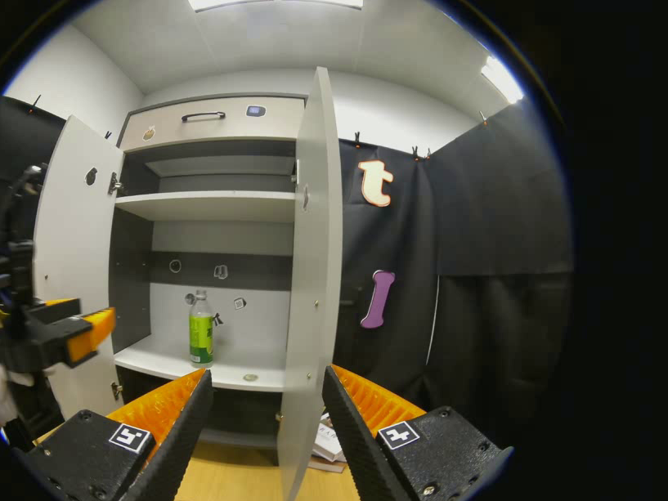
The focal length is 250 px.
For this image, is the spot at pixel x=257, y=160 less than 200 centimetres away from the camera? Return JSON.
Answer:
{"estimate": true}
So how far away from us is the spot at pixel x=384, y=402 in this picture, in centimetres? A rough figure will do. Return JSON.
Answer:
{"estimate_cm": 10}
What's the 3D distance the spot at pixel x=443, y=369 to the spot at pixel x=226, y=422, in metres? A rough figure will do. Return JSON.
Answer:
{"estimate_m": 1.03}
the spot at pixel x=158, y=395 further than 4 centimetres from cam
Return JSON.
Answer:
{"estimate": true}
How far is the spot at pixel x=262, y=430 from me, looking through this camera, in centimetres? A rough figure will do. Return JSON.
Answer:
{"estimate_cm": 49}
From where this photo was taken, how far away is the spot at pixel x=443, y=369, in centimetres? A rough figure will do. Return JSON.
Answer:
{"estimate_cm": 101}
